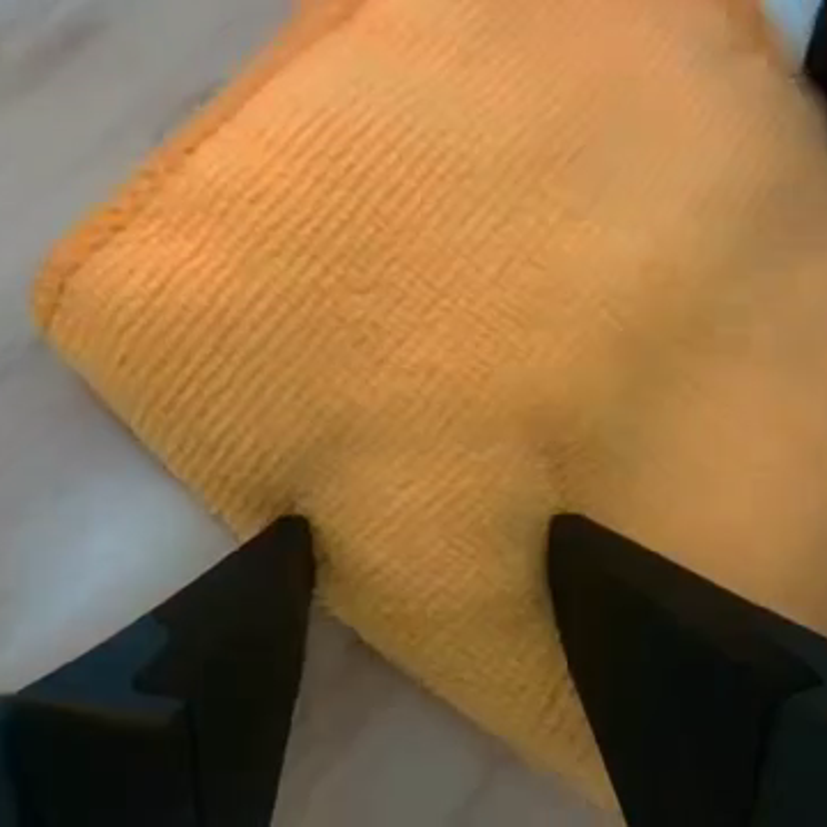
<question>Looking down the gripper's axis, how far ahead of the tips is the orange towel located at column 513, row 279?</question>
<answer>1.7 centimeters</answer>
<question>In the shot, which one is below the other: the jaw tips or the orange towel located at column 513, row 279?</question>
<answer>the jaw tips</answer>
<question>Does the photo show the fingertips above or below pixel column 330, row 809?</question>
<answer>above</answer>
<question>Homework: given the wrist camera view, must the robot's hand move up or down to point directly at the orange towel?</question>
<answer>up</answer>
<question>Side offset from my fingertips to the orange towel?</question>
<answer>right: 1.4 centimeters</answer>
